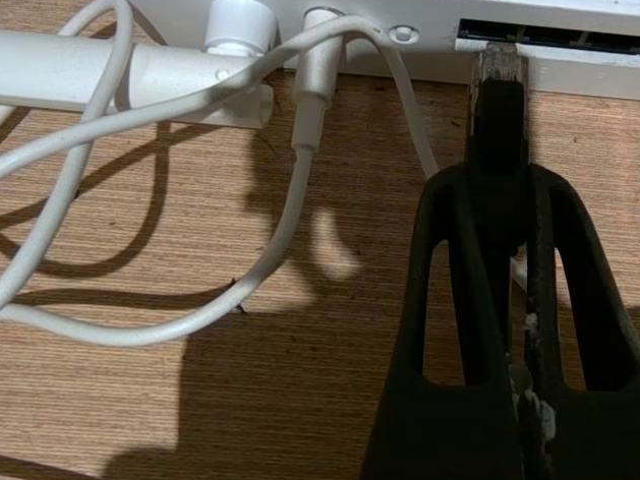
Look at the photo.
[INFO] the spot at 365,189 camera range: 14.8 centimeters.
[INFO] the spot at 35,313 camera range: 12.6 centimeters.
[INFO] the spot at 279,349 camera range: 14.0 centimeters.
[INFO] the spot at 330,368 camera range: 13.8 centimeters.
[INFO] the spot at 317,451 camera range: 13.3 centimeters.
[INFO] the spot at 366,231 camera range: 14.6 centimeters.
